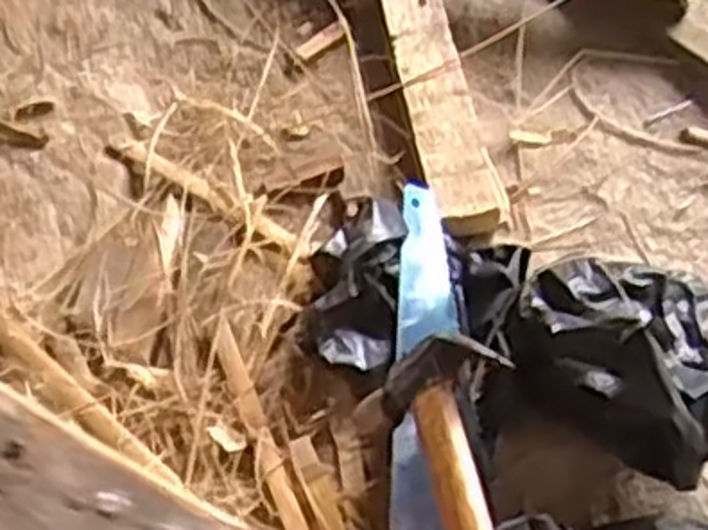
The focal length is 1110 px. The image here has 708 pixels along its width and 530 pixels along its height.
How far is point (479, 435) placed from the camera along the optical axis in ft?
2.666

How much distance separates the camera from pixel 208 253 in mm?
849

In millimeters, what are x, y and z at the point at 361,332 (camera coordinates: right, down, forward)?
(5, 48, 804)

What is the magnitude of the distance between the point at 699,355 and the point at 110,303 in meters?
0.436

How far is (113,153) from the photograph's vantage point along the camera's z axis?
35.32 inches

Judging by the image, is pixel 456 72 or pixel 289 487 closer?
pixel 289 487

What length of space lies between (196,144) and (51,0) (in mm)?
190

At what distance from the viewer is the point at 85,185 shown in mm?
880

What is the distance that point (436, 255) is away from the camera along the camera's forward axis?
0.851 meters

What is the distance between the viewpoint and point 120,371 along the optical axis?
81.0cm

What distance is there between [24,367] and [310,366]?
0.203 meters

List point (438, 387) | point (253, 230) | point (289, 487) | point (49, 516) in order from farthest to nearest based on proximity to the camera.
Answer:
1. point (253, 230)
2. point (289, 487)
3. point (438, 387)
4. point (49, 516)

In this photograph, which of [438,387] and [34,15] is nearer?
[438,387]

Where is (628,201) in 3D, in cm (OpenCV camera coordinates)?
(22.9, -5.3, 91.7)

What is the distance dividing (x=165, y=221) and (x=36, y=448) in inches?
24.72

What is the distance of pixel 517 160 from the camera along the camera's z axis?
927 mm

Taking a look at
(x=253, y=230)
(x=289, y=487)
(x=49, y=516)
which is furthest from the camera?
(x=253, y=230)

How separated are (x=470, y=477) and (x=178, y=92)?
19.90 inches

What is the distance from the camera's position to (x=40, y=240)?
0.856 meters

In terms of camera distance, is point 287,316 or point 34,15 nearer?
point 287,316

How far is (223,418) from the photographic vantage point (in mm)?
798

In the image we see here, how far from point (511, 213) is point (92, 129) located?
0.348 m

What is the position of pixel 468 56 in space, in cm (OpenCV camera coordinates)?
(10.2, -18.6, 97.4)
